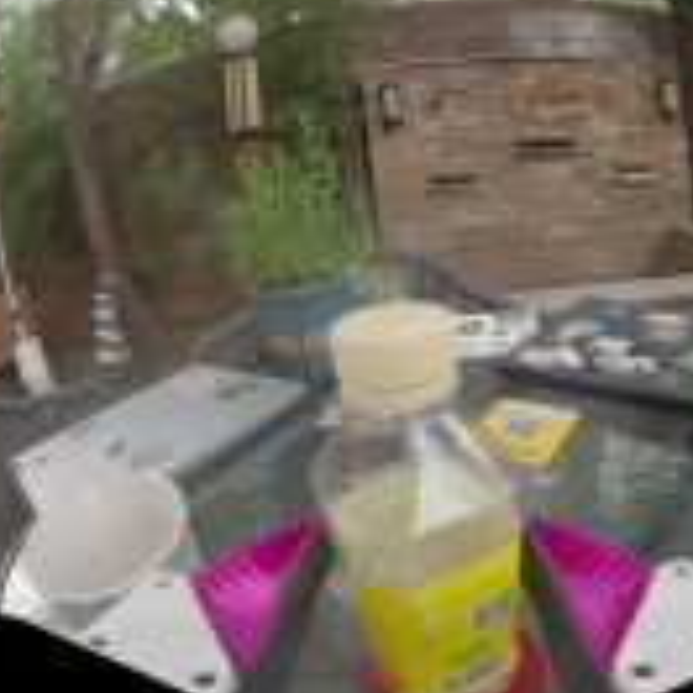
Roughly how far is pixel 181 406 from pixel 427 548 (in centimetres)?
43.1

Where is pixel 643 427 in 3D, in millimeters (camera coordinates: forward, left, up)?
(312, -237, -69)

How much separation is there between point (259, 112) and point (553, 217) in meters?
2.118

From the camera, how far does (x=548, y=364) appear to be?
41.7cm

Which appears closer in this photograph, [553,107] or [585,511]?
[585,511]

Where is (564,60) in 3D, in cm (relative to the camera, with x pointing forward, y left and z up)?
(254.0, -146.9, 207.2)

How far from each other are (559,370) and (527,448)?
115 millimetres

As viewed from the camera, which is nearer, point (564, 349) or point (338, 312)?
point (564, 349)

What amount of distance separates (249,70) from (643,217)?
2.938 m

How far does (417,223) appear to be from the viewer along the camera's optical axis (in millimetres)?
3072

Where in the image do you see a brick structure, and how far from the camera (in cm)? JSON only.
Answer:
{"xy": [522, 128], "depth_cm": 276.1}

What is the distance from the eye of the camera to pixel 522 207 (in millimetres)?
2948

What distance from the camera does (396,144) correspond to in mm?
2893

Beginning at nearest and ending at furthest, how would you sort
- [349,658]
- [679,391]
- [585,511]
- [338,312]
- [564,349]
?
[349,658], [585,511], [679,391], [564,349], [338,312]

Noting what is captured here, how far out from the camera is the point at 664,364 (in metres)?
0.354

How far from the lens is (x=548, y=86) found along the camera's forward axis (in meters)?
2.630

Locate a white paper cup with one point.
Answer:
(97, 543)

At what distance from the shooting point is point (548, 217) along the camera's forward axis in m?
2.952

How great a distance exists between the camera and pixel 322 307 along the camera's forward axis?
50.6cm
